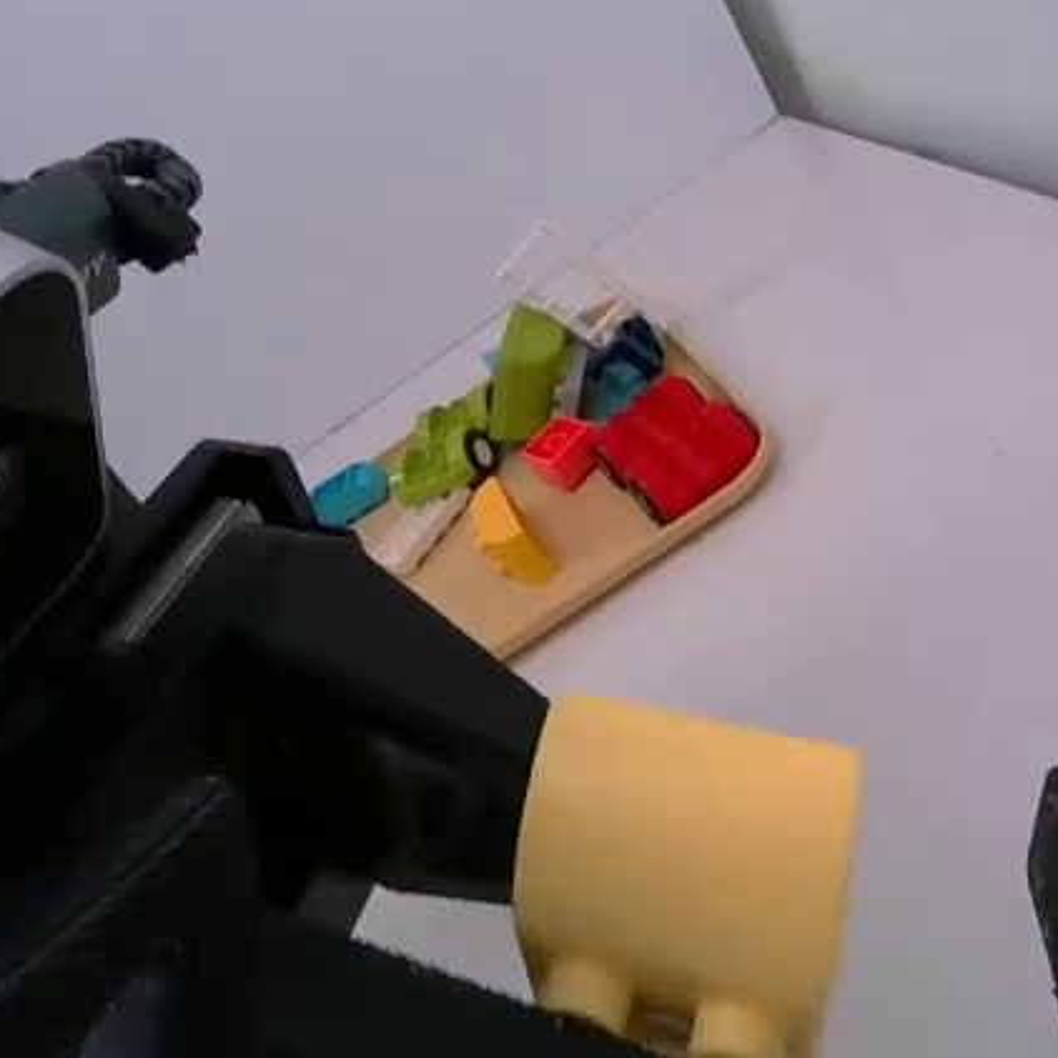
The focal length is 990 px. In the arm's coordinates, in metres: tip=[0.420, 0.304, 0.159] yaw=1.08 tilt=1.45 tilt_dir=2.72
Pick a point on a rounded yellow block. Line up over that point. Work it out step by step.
Rounded yellow block: at (690, 846)
Spot straight below the gripper: (646, 839)
Gap right in the image ≈ 0.004 m
Gap up in the image ≈ 0.000 m
Image right, in the arm's axes = (cos(yaw), sin(yaw)) = (cos(1.08), sin(1.08)) = (0.471, 0.882)
Image up, in the arm's axes = (-sin(yaw), cos(yaw)) = (-0.882, 0.471)
Move = gap right × image right + gap up × image up = 0.004 × (0.471, 0.882) + 0.000 × (-0.882, 0.471) = (0.002, 0.004) m
Target = tip + move = (0.420, 0.304) + (0.002, 0.004) = (0.422, 0.308) m
Distance to move = √(0.002² + 0.004²) = 0.004 m
Lined up before the move (within 0.02 m)? 0.004 < 0.02, so yes
